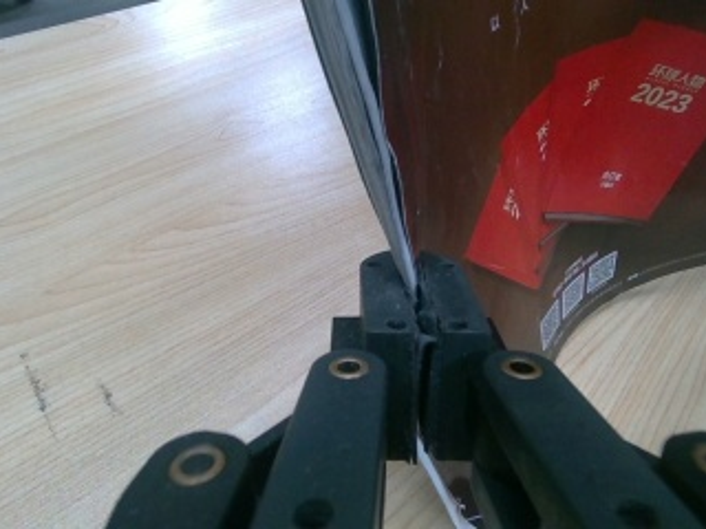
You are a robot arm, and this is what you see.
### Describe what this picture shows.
A black robotic gripper is holding a magazine with a brown and red cover upright over a light wood-grain table.

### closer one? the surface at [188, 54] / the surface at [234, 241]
the surface at [234, 241]

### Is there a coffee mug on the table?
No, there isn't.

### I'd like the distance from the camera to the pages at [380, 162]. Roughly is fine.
approx. 85 mm

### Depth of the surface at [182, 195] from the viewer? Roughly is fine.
approx. 257 mm

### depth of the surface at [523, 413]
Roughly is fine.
approx. 63 mm

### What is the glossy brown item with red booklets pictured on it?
It is the cover of a magazine.

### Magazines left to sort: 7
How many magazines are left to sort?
There are 7 magazines left to sort.

